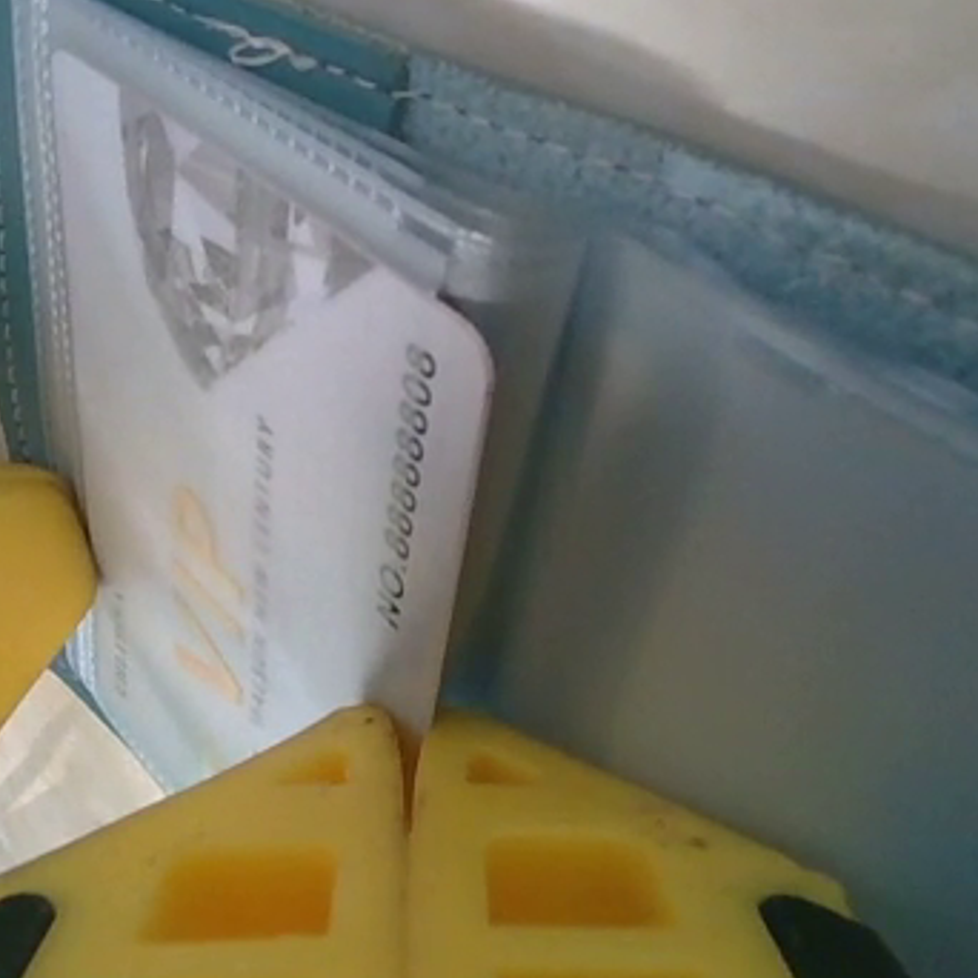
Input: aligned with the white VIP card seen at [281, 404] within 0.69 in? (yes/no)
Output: No
